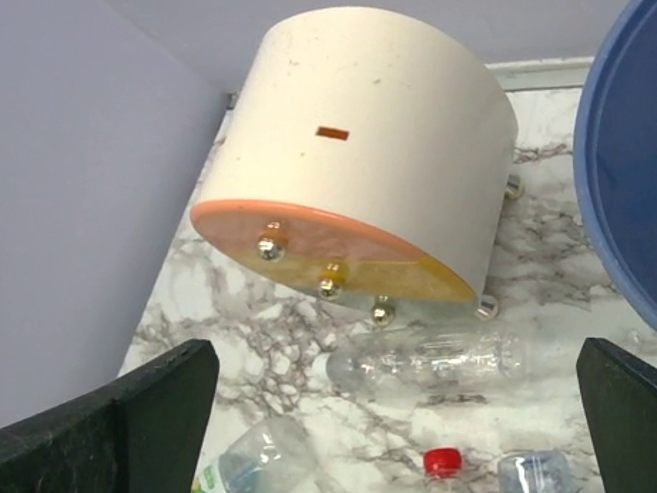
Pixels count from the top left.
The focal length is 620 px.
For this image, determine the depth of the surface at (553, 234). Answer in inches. 21.8
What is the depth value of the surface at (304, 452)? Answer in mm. 618
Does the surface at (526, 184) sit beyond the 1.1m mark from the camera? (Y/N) N
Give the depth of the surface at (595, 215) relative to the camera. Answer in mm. 242
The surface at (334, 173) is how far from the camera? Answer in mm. 411
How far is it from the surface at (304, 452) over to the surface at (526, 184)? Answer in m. 0.346
